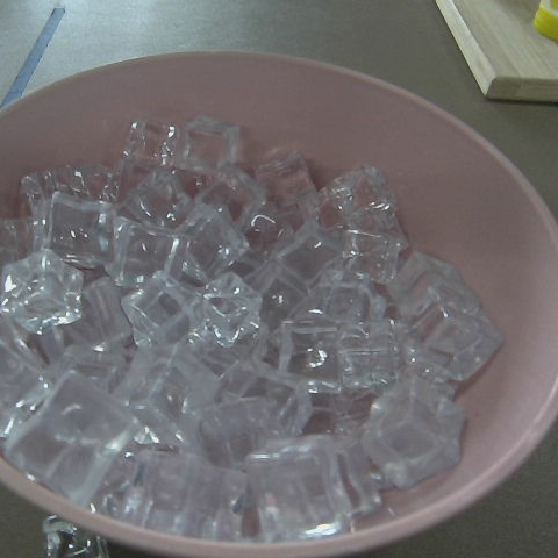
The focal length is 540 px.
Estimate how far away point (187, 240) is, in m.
0.20
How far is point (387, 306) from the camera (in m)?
0.21
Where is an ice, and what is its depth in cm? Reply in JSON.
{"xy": [42, 287], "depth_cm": 17.0}
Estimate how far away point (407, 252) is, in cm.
22.3
